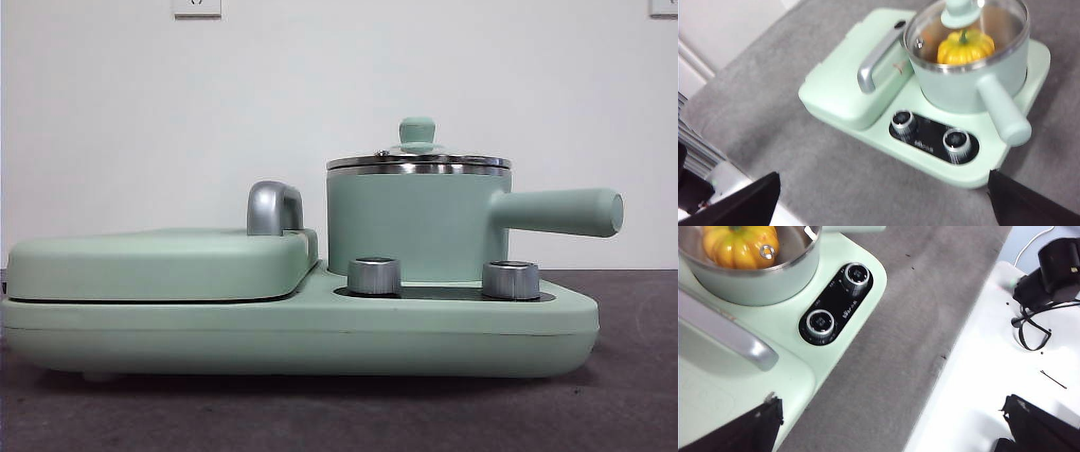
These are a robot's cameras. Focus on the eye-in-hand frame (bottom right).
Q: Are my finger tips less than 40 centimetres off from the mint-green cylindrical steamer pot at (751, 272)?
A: Yes
